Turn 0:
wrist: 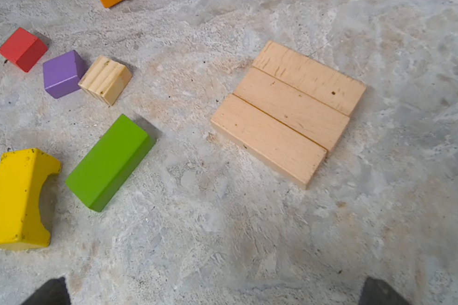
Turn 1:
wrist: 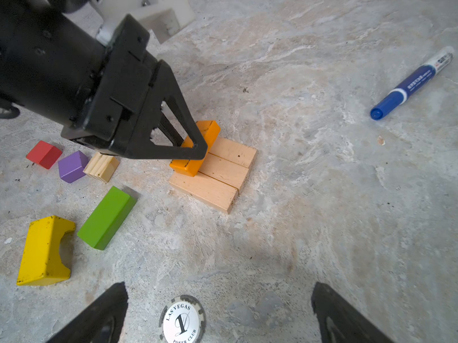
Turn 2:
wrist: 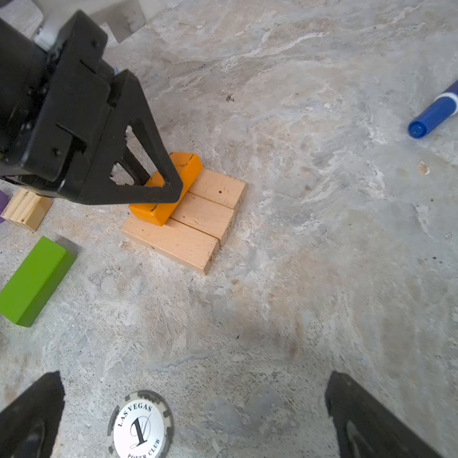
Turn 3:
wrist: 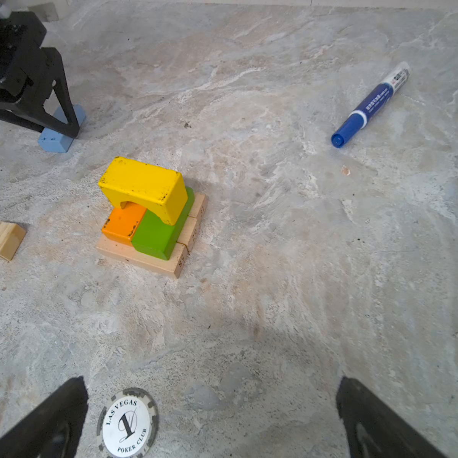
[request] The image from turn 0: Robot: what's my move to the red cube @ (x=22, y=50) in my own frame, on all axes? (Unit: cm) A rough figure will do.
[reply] left by 17cm, up by 1cm, forward by 22cm
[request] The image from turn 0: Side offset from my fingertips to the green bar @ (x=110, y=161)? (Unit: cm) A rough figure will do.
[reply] left by 7cm
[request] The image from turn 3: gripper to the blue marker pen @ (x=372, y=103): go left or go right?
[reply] right
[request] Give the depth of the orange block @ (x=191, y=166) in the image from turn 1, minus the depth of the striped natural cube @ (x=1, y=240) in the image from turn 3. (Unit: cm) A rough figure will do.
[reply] -4cm
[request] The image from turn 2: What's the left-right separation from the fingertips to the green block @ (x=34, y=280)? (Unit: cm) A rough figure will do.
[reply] left by 12cm
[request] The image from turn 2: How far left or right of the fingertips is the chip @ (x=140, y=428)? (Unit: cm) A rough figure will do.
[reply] left by 3cm
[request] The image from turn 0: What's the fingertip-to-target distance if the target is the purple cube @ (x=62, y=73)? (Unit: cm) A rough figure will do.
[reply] 22cm
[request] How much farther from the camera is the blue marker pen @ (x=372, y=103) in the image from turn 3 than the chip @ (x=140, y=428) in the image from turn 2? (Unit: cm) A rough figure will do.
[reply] 9cm
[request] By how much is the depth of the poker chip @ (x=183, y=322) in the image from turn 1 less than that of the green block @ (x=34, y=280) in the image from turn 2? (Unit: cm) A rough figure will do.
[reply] 4cm
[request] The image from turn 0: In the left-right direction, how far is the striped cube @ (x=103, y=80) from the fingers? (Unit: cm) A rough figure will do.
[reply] left by 8cm
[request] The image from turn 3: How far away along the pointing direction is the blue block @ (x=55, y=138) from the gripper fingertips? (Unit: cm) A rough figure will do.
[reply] 25cm
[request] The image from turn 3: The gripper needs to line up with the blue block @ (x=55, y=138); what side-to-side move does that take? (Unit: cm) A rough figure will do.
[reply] left by 17cm
